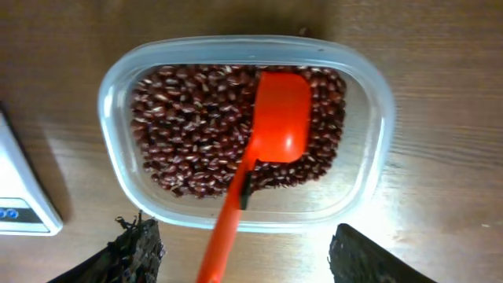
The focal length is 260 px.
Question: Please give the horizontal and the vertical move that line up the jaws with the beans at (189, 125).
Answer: 3.8 cm to the left and 1.4 cm up

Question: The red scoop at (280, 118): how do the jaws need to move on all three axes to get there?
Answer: 1.7 cm to the right, 2.3 cm up and 6.4 cm forward

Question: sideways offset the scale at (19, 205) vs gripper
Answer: 23.6 cm to the left

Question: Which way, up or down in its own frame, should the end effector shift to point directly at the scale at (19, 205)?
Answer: down

